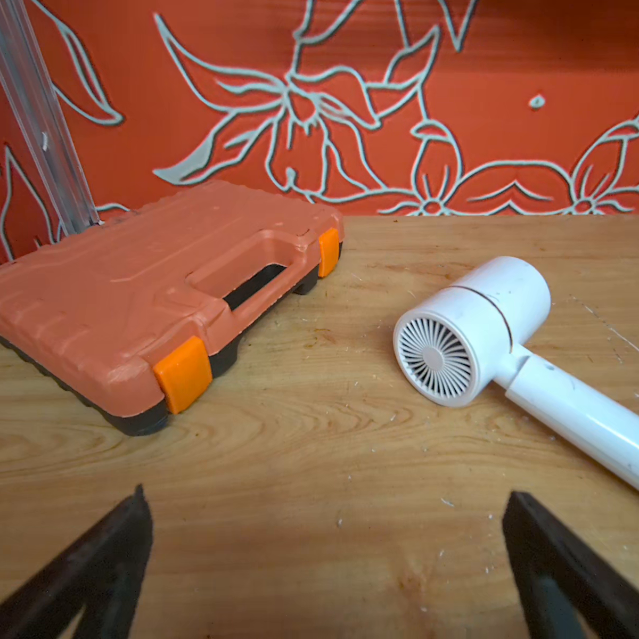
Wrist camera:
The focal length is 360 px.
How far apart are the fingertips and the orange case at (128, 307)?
0.189 m
